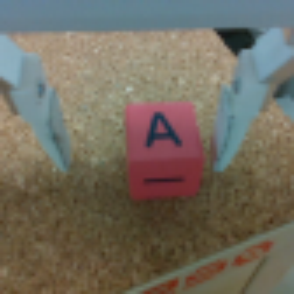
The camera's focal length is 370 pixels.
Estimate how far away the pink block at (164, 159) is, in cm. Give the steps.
Physical size ~ 4.3 cm
Edge pixels: (164, 103), (164, 194)
Apparent size = 194 - 103 = 91 px
Distance = focal length * physical size / apparent size = 370 * 4.3 / 91 = 17.5 cm
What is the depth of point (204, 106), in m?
0.215
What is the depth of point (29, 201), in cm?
18.0
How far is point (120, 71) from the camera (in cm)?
23.2
